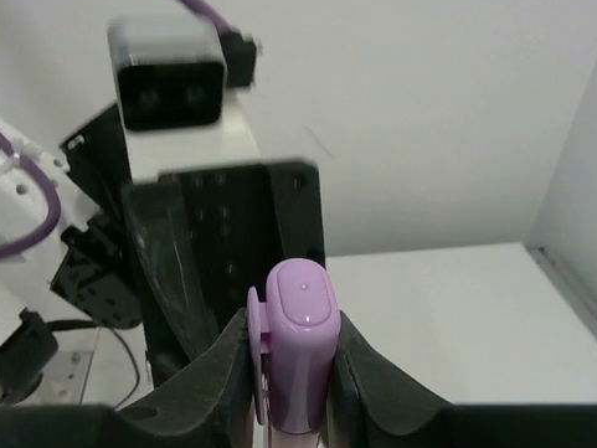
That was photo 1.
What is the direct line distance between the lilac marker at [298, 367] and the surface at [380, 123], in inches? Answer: 29.3 in
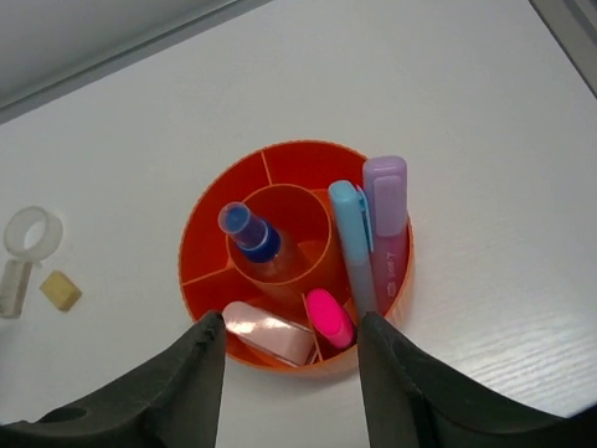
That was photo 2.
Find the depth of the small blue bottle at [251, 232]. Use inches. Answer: 9.6 in
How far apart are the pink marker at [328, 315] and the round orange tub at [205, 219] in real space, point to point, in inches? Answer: 4.6 in
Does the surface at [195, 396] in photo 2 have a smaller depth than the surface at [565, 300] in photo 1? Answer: yep
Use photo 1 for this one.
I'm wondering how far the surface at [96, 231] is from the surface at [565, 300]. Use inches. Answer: 27.7 in
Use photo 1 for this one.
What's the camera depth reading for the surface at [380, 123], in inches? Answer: 31.8 in
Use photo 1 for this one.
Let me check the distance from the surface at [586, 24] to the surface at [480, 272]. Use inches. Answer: 16.1 in
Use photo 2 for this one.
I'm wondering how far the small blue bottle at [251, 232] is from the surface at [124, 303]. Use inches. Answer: 8.9 in
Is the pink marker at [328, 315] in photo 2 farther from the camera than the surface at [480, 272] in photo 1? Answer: nope
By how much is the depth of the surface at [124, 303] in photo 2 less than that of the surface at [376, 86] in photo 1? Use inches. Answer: 13.8 in
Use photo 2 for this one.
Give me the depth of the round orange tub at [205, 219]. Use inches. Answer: 13.0 in
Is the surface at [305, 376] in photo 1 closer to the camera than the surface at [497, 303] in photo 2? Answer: yep
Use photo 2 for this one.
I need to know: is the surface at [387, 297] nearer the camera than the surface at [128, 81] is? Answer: yep
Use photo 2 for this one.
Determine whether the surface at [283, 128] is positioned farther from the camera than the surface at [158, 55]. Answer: nope
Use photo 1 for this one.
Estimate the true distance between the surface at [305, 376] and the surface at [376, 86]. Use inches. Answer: 28.4 in
